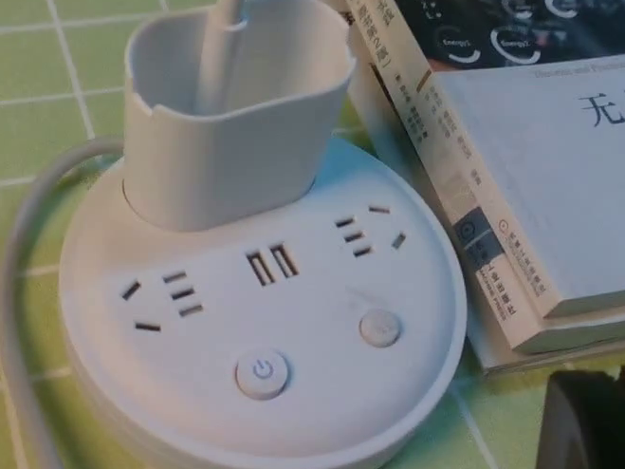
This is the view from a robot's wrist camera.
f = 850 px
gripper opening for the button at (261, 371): 15mm
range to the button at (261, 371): 251mm
